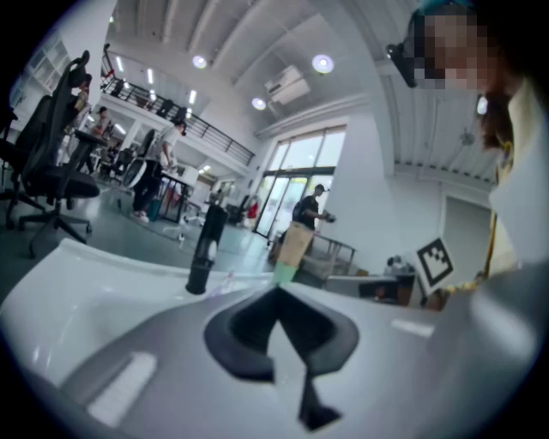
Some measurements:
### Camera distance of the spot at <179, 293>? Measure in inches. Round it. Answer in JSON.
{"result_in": 8}

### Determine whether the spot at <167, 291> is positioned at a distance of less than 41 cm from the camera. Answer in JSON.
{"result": true}

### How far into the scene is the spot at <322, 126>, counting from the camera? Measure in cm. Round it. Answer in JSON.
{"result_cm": 384}

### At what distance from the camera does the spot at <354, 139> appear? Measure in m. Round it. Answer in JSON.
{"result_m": 2.69}

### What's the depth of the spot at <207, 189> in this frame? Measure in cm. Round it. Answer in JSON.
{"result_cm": 239}

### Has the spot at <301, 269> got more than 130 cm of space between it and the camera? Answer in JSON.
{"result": true}

